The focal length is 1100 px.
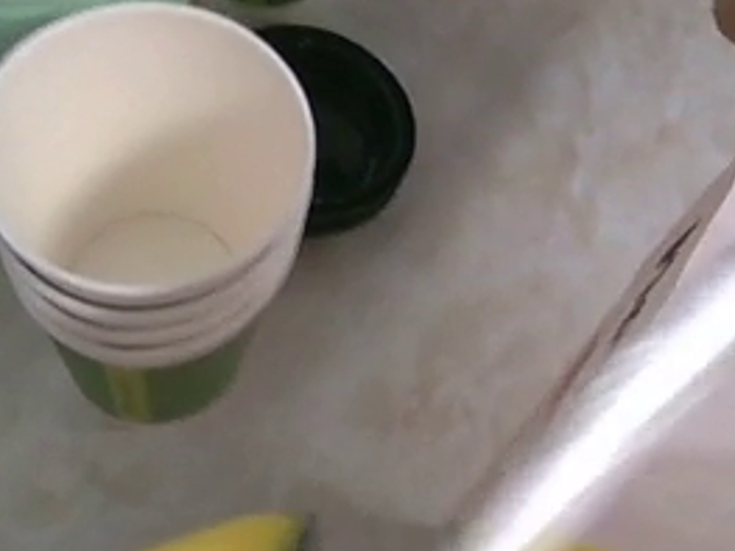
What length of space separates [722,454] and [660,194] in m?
0.243

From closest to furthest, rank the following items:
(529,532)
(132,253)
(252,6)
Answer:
(529,532), (132,253), (252,6)

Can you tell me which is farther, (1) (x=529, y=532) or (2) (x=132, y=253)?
(2) (x=132, y=253)

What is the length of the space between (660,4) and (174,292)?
35.5 centimetres

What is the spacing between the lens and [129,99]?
1.076 ft

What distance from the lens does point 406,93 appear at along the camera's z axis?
1.612 ft

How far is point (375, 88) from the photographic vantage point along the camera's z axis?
1.488ft

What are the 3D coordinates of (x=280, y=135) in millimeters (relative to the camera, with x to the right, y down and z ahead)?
(-24, -40, 309)

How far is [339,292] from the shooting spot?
0.446 meters

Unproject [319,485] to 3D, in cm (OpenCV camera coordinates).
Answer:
(-1.7, 7.6, 41.2)

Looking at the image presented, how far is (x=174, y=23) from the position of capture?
30.4cm

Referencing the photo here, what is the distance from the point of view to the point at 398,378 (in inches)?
17.09

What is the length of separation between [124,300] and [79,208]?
0.309ft

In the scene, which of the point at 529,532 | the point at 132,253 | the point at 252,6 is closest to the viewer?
the point at 529,532

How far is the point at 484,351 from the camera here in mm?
444

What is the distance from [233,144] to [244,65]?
3.4 cm

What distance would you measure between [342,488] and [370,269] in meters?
0.090

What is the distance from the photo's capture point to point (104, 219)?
0.377m

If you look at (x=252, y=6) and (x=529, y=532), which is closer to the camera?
(x=529, y=532)

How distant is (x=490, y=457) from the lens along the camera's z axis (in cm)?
42.6

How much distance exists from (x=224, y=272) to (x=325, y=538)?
16.2cm

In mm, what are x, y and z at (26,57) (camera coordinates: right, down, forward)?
(-91, -58, 289)

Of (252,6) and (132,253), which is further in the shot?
(252,6)
